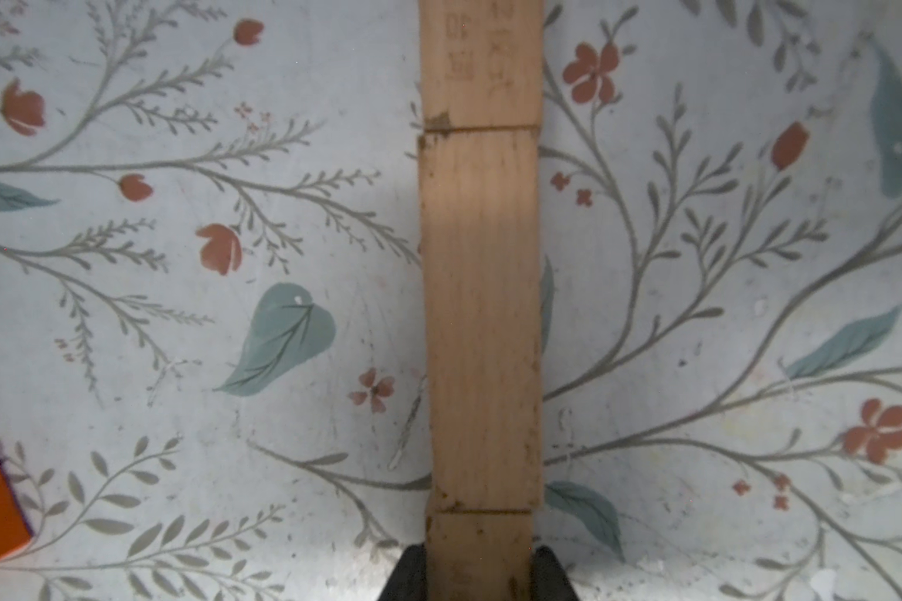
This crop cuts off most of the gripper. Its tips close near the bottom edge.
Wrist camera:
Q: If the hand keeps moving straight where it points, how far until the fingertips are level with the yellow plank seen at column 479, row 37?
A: 3.2 cm
